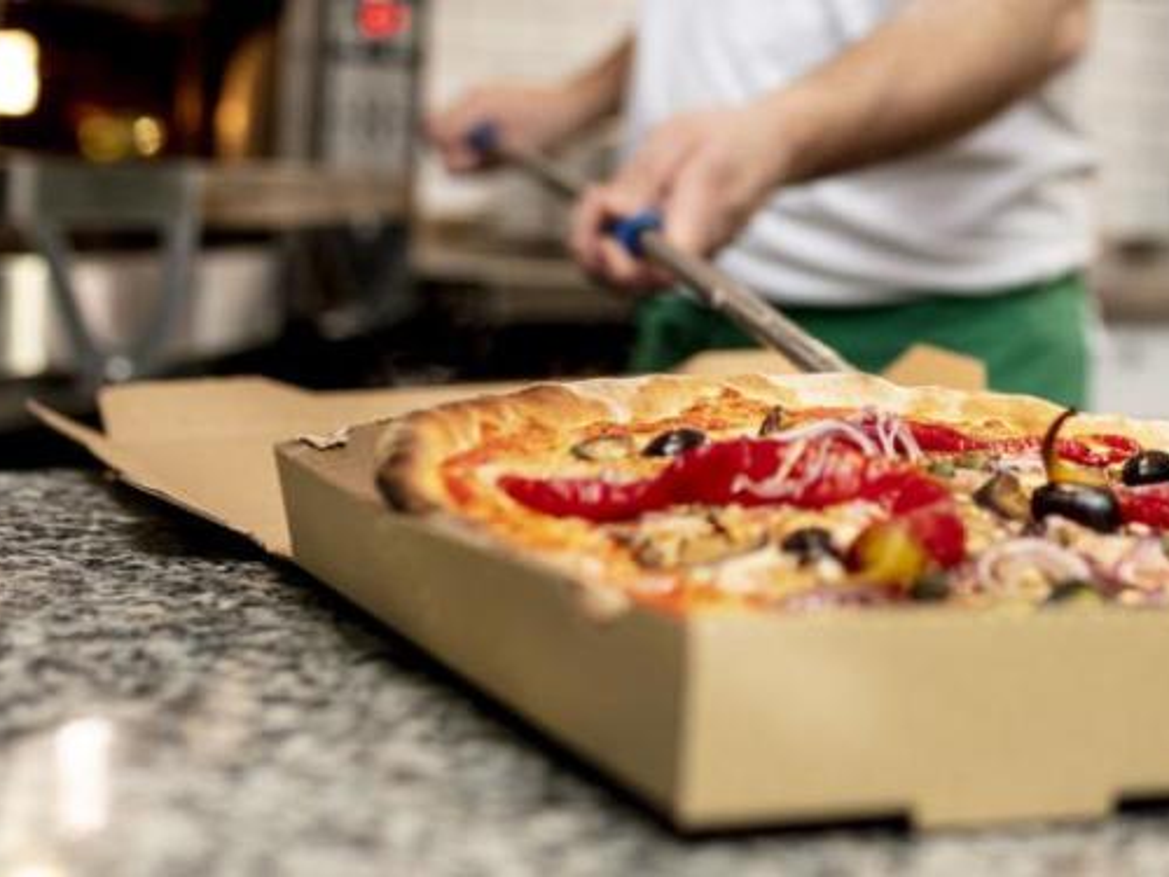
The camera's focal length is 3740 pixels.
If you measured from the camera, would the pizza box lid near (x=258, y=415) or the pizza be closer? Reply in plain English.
Comparing the pizza box lid near (x=258, y=415) and the pizza, the smaller distance from the camera belongs to the pizza.
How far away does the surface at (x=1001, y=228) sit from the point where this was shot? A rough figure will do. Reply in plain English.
The picture puts the surface at (x=1001, y=228) at a depth of 172 cm.
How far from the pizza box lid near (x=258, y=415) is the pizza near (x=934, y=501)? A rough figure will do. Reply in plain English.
As the crow flies, the pizza near (x=934, y=501) to the pizza box lid near (x=258, y=415) is 35 cm.
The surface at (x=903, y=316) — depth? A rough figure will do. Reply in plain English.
The estimated depth of the surface at (x=903, y=316) from the camera is 171 cm.
